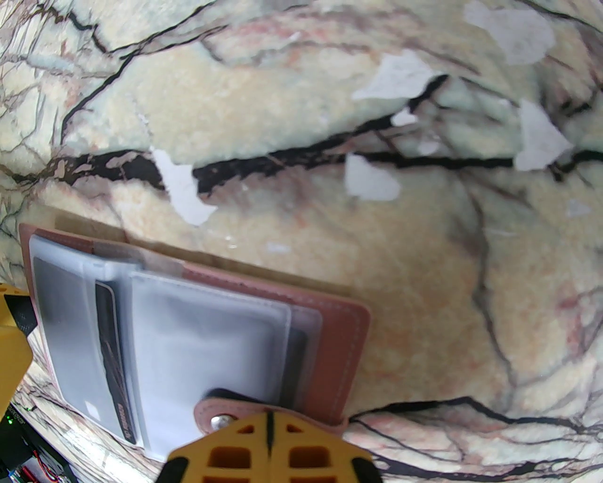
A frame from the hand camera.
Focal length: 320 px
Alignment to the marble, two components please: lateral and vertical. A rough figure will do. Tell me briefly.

Roughly 5 centimeters to the right and 5 centimeters up.

